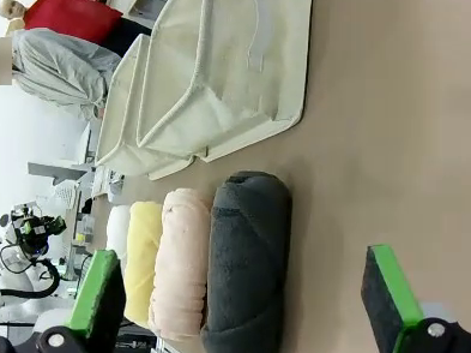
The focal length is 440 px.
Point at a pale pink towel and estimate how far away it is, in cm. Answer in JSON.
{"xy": [176, 301], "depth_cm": 55.8}
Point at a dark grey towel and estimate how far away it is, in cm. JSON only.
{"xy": [252, 205], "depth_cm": 41.9}
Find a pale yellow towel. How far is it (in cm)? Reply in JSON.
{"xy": [145, 229], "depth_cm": 73.8}
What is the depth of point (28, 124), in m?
4.260
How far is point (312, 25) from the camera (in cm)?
51.2
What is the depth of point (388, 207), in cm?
34.2
